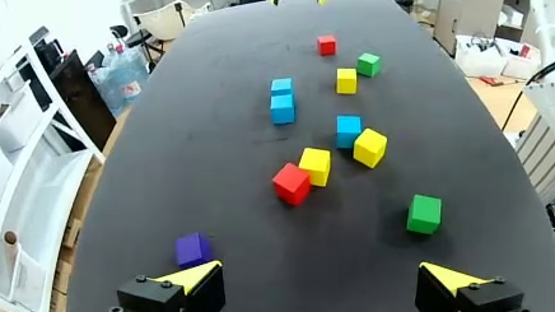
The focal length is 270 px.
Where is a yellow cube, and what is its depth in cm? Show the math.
Position in the image: (371, 144)
Edge pixels: (362, 162), (377, 132)
Apparent span = √((377 - 362)² + (162 - 132)²) = 34 px
Physical span ≈ 4.1 cm
Depth = focal length × physical span / apparent span = 270 × 4.1 / 34 = 32.6 cm
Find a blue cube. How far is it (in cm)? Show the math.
Position in the image: (350, 125)
Edge pixels: (350, 116), (350, 148)
Apparent span = 148 - 116 = 32 px
Physical span ≈ 4.1 cm
Depth = focal length × physical span / apparent span = 270 × 4.1 / 32 = 34.6 cm
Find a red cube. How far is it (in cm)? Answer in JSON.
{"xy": [290, 182], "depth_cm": 28.9}
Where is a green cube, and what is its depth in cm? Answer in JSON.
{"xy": [427, 208], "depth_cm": 26.2}
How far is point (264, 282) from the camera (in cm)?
25.2
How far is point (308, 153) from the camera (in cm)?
31.3
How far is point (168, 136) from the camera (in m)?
0.389
